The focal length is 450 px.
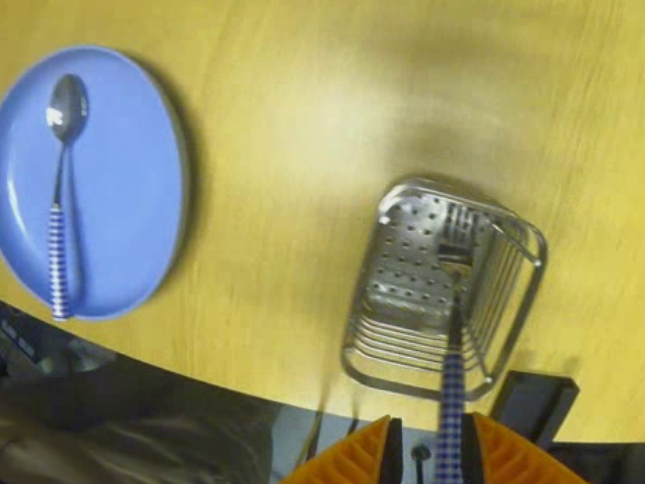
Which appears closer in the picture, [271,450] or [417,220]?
[417,220]

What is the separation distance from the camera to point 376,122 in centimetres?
27.2

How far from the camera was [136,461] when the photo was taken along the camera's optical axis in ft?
1.152

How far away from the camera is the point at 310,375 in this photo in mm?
325

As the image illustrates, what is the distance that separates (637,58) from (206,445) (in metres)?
0.544

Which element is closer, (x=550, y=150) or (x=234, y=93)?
(x=550, y=150)

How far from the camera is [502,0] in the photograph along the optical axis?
0.235 meters

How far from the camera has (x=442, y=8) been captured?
24.5 centimetres

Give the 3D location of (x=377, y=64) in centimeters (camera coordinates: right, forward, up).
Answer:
(2.9, 26.2, 12.7)

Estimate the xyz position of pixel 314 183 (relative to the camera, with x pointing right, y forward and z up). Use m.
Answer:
(-0.006, 0.289, 0.043)

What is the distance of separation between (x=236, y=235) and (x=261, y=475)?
1.072 ft

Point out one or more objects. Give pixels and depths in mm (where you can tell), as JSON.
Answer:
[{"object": "steel fork", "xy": [450, 380]}, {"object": "wooden bench", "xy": [401, 35], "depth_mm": 254}, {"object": "checked-handled spoon", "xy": [62, 194], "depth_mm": 314}, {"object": "wire cutlery holder", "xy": [439, 291]}, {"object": "blue round plate", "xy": [131, 187], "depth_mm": 301}]

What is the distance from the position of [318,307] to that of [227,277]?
69 mm

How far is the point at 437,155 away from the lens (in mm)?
270

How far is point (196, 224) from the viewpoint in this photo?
12.19 inches

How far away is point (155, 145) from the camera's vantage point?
0.947ft

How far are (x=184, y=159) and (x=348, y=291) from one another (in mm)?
146

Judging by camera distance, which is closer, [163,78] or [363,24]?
[363,24]
